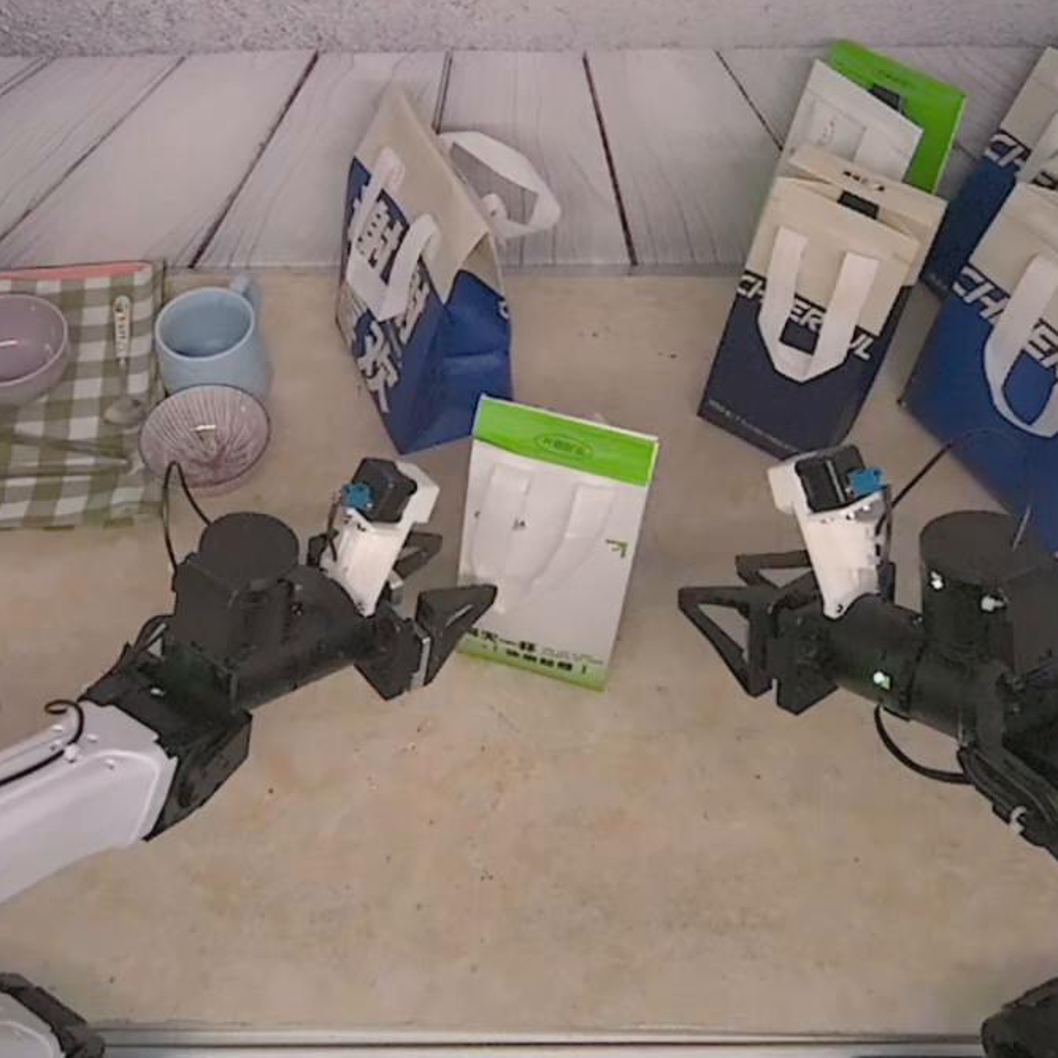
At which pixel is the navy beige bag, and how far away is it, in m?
(841, 235), 0.911 m
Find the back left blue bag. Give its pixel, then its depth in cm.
(430, 218), 96.8 cm
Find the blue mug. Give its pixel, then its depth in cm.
(207, 333), 112.4 cm
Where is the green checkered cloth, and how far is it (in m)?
(70, 457), 1.087 m
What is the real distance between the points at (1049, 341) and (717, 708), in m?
0.393
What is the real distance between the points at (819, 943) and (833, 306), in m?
0.452
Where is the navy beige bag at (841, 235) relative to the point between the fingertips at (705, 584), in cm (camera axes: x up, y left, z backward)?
24.0, -13.5, -13.4
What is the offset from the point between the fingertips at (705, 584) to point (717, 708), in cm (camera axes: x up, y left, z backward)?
-12.5, -4.6, -15.5
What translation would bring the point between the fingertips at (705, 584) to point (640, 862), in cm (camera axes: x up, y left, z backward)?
-21.3, 2.8, -7.9
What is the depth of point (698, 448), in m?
1.104
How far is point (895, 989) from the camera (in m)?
0.805
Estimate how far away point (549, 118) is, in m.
1.134
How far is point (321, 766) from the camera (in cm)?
91.2
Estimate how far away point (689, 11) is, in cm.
105.3
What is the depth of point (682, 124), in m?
1.139
